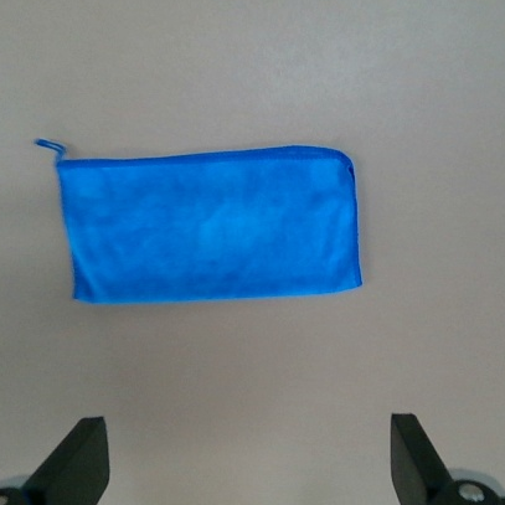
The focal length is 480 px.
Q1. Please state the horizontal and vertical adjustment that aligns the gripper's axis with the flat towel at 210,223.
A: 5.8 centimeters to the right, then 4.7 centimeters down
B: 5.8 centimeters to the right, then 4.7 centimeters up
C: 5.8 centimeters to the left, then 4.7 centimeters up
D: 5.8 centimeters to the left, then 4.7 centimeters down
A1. C

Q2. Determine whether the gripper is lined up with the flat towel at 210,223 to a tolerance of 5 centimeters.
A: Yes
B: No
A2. B

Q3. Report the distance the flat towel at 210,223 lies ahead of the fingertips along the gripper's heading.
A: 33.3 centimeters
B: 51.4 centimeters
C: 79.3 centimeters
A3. A

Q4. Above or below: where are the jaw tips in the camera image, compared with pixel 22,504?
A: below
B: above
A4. B

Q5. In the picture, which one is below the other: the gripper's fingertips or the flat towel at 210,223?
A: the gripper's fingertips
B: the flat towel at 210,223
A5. A

